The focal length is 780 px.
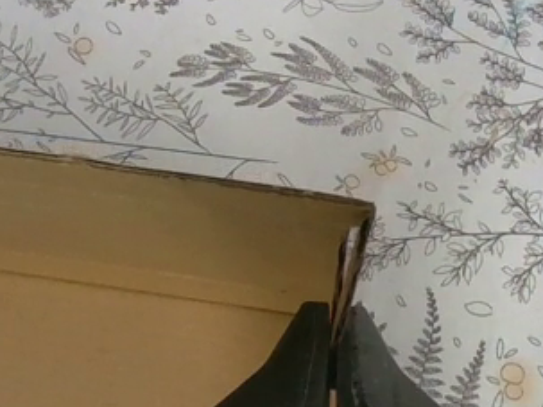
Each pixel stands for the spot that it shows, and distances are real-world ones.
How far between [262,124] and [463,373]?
124mm

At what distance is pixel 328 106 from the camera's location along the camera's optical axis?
31.2cm

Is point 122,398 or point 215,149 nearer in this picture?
point 122,398

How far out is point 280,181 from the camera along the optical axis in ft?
1.002

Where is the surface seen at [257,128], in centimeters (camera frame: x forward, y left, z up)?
(31.1, 0.5, 3.0)

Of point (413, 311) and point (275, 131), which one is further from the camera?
point (275, 131)

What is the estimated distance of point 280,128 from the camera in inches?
12.23

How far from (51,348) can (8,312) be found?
0.022m

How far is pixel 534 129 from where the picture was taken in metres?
0.303

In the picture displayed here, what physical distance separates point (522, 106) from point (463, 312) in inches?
3.44

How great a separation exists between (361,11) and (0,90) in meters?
0.150

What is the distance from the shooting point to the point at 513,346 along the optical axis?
0.282 m

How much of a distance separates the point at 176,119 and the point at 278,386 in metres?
0.225

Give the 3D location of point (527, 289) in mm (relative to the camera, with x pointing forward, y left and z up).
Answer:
(287, -98, -33)

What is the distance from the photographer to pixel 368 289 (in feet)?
0.957

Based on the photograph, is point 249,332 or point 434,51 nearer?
point 249,332

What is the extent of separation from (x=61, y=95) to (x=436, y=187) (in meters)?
0.154

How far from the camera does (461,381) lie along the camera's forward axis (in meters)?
0.280

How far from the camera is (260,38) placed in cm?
32.2

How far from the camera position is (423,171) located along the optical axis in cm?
30.2

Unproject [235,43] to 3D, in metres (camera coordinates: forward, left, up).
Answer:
(0.322, 0.014, 0.065)
